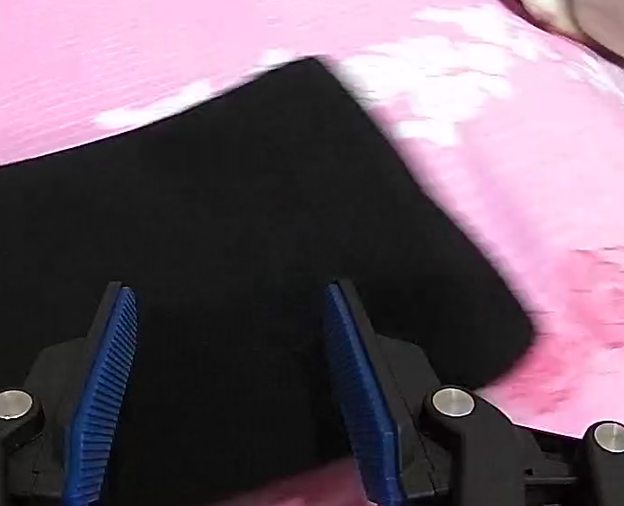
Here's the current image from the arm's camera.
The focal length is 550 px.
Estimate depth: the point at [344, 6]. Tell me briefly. The point at [344, 6] is at a depth of 24.1 centimetres.
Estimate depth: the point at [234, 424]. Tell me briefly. The point at [234, 424] is at a depth of 13.9 centimetres.
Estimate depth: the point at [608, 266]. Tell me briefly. The point at [608, 266] is at a depth of 16.2 centimetres.
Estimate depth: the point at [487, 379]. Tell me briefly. The point at [487, 379] is at a depth of 14.5 centimetres.
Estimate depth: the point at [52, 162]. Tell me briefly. The point at [52, 162] is at a depth of 18.6 centimetres.
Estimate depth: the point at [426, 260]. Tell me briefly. The point at [426, 260] is at a depth of 16.4 centimetres.
